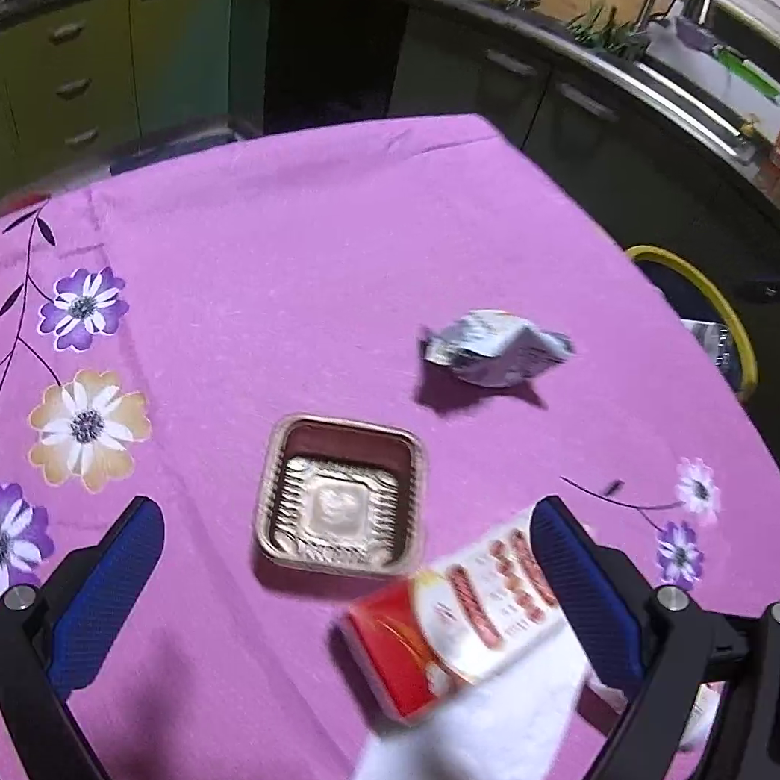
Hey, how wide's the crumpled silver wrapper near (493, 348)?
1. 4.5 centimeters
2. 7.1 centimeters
1
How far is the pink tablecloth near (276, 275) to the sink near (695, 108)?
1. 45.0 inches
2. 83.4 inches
1
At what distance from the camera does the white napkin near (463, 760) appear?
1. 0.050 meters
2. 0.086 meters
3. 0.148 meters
3
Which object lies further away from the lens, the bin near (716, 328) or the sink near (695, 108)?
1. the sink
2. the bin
1
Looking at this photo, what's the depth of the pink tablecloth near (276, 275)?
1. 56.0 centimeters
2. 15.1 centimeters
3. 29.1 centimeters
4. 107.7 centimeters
3
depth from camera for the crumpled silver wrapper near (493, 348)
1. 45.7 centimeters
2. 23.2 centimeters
2
